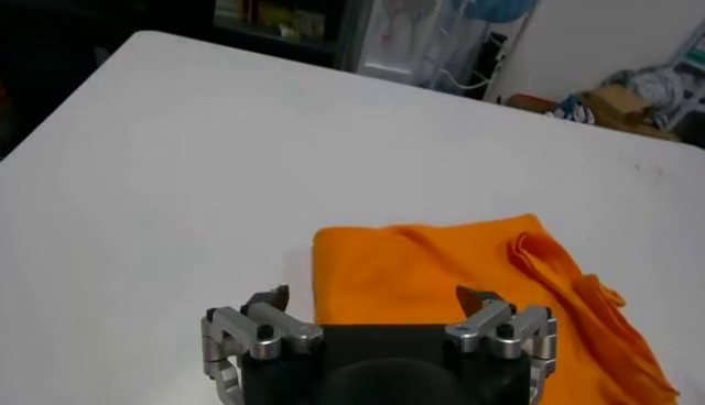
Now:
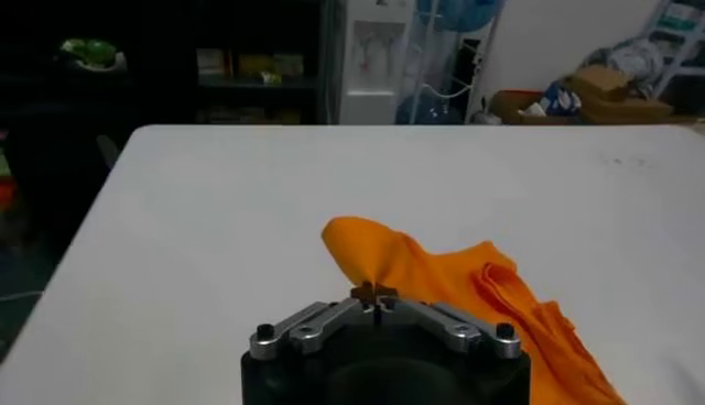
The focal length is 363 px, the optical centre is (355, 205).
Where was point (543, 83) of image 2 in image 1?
[560, 94]
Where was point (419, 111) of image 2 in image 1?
hidden
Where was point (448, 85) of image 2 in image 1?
[467, 76]
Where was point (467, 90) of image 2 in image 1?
[485, 85]
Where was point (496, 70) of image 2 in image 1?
[516, 73]
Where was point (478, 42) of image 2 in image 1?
[505, 38]
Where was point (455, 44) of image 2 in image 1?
[481, 37]
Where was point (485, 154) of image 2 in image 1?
[506, 133]
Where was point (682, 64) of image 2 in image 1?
[700, 101]
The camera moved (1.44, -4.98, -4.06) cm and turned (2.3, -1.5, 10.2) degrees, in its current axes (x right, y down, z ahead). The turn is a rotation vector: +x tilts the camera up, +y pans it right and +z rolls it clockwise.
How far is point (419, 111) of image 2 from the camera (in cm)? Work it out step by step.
Same point in image 1: hidden, so can't triangulate
Depth ≈ 195.5 cm
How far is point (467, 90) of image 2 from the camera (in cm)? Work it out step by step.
Same point in image 1: (485, 85)
Lens distortion: small
With the camera's turn undone = (485, 85) rotated by (-2.3, 1.5, -10.2) degrees = (472, 78)
Disparity in y = 78 − 90 = -12 px
Pixels from centre = 78 − 205 = -127 px
Depth = (focal length × move down − pixels from centre × move ahead) / disparity = (363 × (-4.98) − (-127) × (-4.06)) / (-12) = (-1807.74 − 515.62) / (-12) = -2323.36 / (-12) = 193.6 cm
